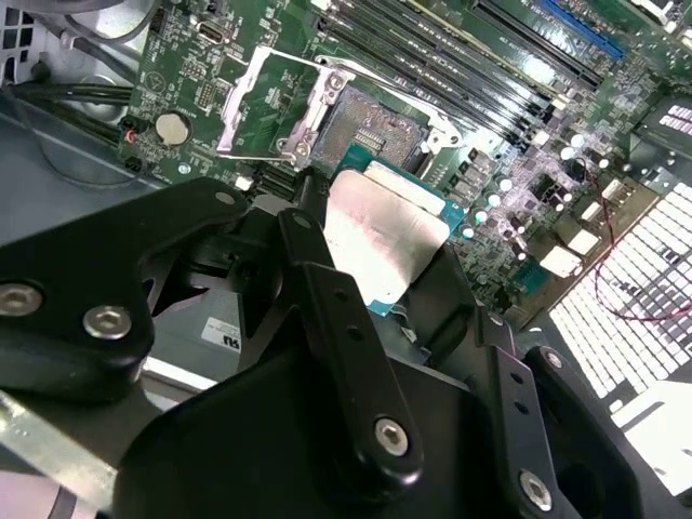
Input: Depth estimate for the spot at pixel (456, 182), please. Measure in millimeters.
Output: I'd say 282 millimeters.
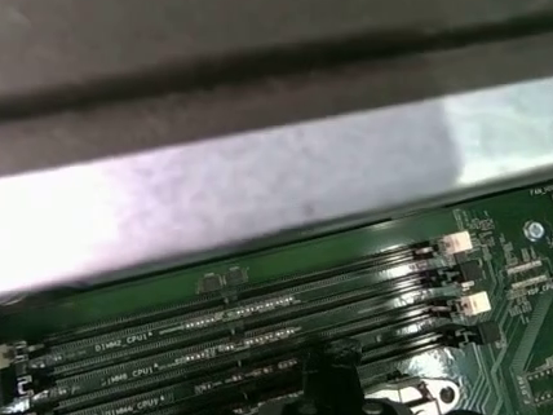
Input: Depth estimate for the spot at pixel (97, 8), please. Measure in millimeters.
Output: I'd say 30 millimeters.
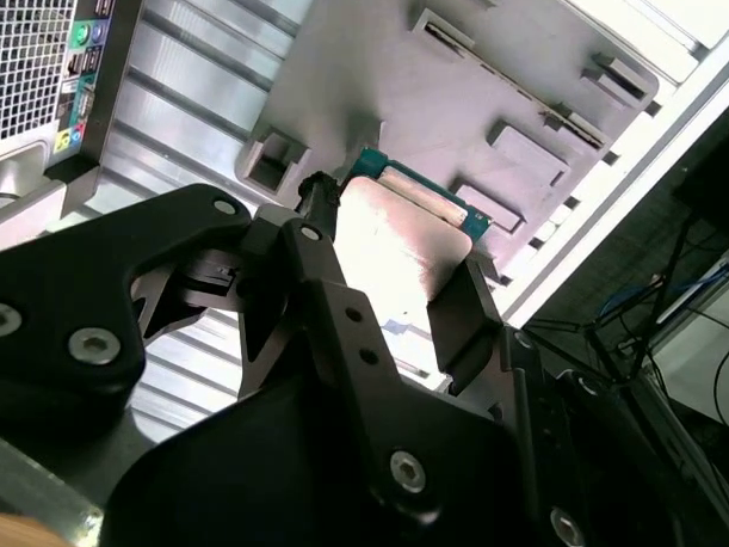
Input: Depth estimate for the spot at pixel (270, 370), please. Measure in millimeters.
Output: I'd say 97 millimeters.
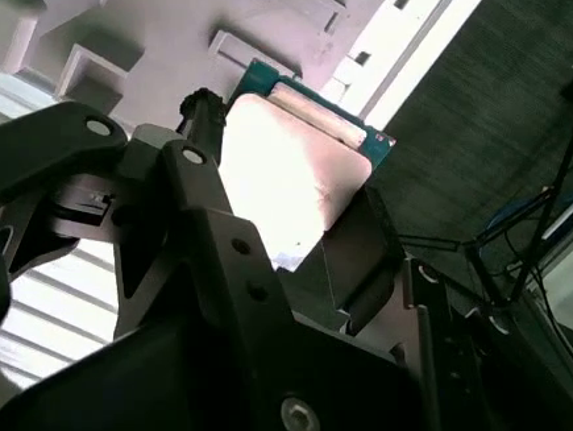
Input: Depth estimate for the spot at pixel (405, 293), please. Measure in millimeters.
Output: I'd say 115 millimeters.
